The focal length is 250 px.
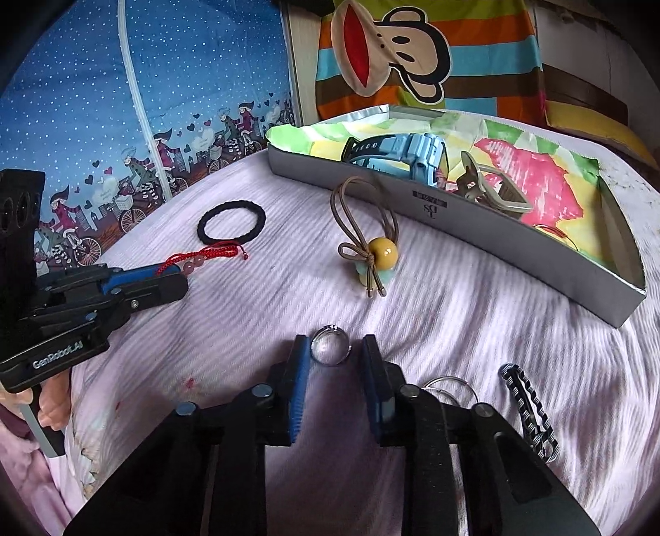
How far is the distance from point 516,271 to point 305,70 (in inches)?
56.45

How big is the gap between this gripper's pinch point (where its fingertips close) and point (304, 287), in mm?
37

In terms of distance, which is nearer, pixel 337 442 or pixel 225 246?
pixel 337 442

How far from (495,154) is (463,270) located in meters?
0.218

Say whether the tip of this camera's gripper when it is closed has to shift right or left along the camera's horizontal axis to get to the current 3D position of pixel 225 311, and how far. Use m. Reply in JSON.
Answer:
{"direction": "left", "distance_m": 0.059}

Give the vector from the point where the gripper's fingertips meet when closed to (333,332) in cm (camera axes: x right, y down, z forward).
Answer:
(0.0, -1.1, -1.1)

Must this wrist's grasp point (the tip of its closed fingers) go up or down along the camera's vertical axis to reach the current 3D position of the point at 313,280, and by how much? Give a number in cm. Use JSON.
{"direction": "up", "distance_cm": 3.5}

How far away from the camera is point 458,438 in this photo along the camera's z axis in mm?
61

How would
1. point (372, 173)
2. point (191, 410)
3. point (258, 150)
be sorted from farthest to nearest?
point (258, 150) > point (372, 173) > point (191, 410)

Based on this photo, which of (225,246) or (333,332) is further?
(225,246)

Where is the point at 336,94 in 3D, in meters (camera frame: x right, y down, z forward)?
(0.028, -0.989, 1.100)

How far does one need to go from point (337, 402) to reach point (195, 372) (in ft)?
0.215

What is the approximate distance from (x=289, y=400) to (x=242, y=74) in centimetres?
109.3

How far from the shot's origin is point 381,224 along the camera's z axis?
0.169 m

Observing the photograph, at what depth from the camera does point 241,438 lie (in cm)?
5.4

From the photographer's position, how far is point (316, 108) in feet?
3.934

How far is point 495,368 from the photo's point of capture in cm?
9.5

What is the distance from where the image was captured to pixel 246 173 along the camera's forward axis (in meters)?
0.237

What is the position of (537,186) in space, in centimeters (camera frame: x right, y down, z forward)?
(21.8, -9.7, 18.9)

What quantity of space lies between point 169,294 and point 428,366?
0.144m

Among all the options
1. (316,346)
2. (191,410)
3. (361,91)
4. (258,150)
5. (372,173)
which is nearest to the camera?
(191,410)

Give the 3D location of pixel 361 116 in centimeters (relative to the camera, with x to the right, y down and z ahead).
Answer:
(4.4, -23.6, 31.4)

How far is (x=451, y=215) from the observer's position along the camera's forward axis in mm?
138

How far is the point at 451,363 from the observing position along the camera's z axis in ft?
0.334

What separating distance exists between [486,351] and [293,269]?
0.377ft

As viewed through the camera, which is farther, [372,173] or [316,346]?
[372,173]

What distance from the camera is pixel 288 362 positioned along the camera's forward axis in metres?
0.093
